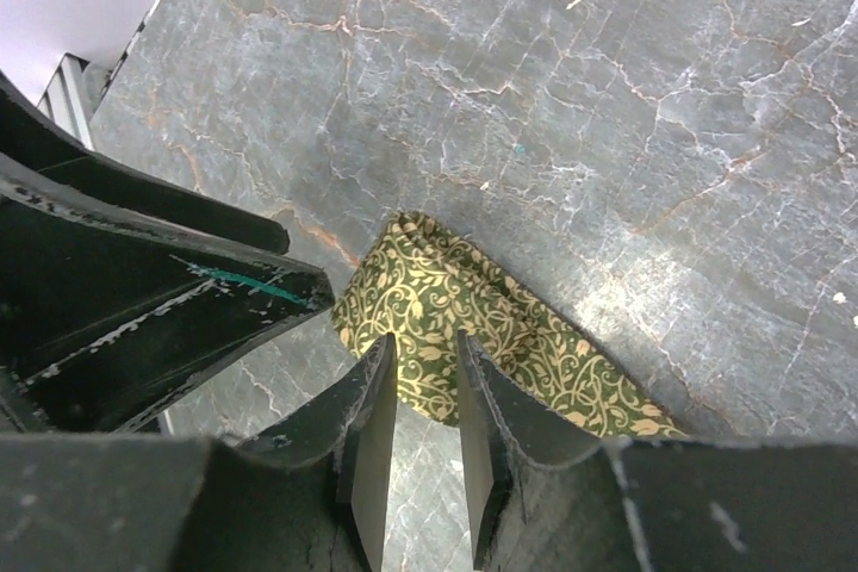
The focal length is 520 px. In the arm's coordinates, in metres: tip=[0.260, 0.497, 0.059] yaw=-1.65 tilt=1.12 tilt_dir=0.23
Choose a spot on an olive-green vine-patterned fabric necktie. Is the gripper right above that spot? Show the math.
Olive-green vine-patterned fabric necktie: at (428, 291)
Where the gripper would land: (445, 346)
Error right in the image ≈ -0.005 m
Error up in the image ≈ 0.018 m
Image right, in the arm's axes = (cos(yaw), sin(yaw)) = (cos(-1.65), sin(-1.65)) = (-0.079, -0.997)
Image up, in the arm's axes = (-sin(yaw), cos(yaw)) = (0.997, -0.079)
Move = error right * image right + error up * image up = -0.005 * (-0.079, -0.997) + 0.018 * (0.997, -0.079) = (0.018, 0.004) m
Goal = tip + move = (0.260, 0.497) + (0.018, 0.004) = (0.278, 0.501) m
Distance to move = sqrt(0.018^2 + 0.004^2) = 0.018 m
Lined up (within 0.02 m)? 0.018 < 0.02, so yes
